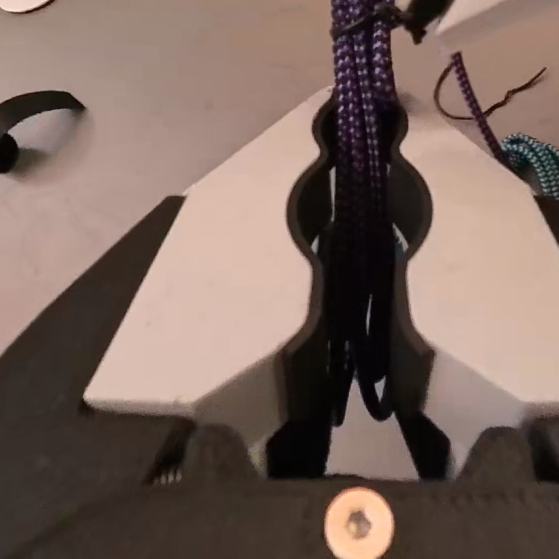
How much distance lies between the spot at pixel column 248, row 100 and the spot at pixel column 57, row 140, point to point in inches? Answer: 4.4 in
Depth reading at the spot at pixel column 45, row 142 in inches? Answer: 12.4 in
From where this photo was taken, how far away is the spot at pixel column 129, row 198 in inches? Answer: 11.2 in
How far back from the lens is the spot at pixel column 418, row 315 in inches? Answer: 2.9 in
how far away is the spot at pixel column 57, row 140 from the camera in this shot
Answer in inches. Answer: 12.3 in
